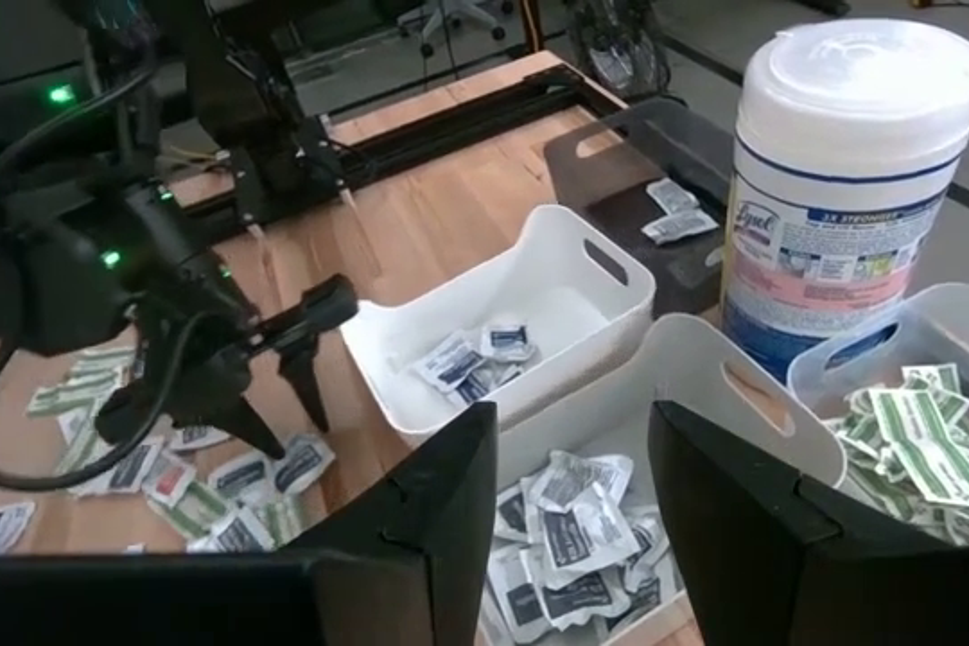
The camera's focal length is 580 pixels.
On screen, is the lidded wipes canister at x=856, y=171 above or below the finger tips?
Above
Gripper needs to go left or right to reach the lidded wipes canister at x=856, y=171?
Right
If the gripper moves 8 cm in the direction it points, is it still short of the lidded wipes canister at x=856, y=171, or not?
Yes
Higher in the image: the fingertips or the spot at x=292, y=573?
The fingertips
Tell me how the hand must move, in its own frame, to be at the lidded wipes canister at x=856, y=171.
Right: 14.0 cm, then up: 2.8 cm, then forward: 17.5 cm
